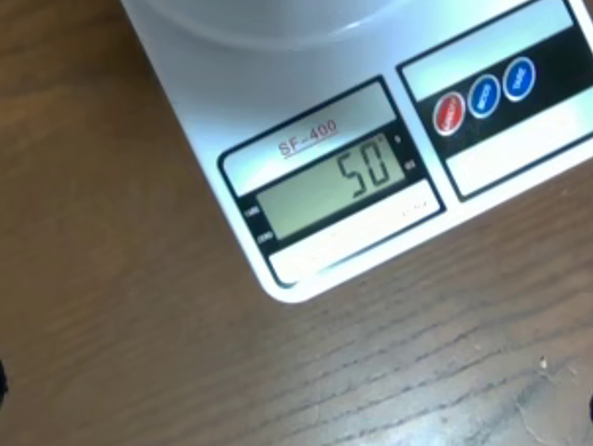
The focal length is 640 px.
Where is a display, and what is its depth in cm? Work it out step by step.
Pixel: (360, 171)
Endpoints: (267, 216), (395, 155)
Size in the image = sqrt((395 - 267)^2 + (216 - 155)^2) = 142 px
Actual size ≈ 5.1 cm
Distance = focal length * actual size / size in the image = 640 * 5.1 / 142 = 23.0 cm
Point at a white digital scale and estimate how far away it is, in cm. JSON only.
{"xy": [372, 130], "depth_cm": 23.2}
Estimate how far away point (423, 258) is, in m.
0.246
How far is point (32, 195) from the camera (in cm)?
25.2
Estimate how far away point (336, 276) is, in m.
0.232
